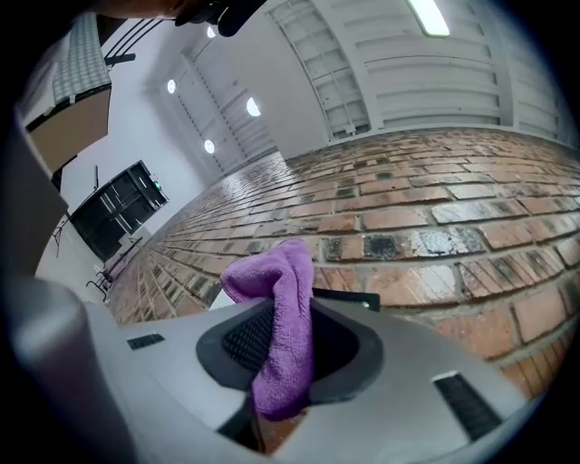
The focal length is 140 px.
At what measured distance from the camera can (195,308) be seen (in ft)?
0.719

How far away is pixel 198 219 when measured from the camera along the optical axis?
0.827 meters

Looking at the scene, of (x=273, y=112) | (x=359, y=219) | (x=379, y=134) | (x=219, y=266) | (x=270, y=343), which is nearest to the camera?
(x=270, y=343)

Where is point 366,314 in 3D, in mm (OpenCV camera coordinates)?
(47, 52, 72)

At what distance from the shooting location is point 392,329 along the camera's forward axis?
0.052m

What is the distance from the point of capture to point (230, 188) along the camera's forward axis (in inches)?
47.39

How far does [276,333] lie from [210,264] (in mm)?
306

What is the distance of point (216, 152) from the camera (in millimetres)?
4339

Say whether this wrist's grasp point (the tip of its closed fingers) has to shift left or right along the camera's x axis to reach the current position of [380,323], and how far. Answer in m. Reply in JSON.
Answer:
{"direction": "right", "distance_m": 0.056}

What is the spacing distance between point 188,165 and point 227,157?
1415 mm

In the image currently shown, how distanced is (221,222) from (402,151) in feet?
2.482

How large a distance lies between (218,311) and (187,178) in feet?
17.863

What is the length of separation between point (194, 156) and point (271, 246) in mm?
5684

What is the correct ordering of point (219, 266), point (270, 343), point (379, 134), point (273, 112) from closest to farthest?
1. point (270, 343)
2. point (219, 266)
3. point (379, 134)
4. point (273, 112)

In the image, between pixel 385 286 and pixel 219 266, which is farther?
pixel 219 266

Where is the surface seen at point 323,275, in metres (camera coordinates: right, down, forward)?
(0.044, 0.061, 0.177)

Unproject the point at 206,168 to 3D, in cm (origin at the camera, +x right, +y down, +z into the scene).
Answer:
(-311.4, -228.4, 428.7)

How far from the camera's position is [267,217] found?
1.223 feet

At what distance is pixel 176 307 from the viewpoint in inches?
9.60

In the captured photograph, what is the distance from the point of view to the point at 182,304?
245 millimetres

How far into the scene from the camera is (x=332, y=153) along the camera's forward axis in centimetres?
67.6

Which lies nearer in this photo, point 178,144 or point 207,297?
point 207,297

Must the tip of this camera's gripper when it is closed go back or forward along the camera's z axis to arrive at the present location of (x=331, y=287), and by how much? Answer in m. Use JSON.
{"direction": "forward", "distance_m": 0.053}

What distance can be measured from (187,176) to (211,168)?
0.966 metres

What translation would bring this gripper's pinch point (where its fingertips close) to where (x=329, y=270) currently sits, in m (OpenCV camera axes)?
(0.059, 0.002, 0.073)

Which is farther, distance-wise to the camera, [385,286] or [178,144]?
[178,144]

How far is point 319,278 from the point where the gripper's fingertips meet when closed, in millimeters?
84
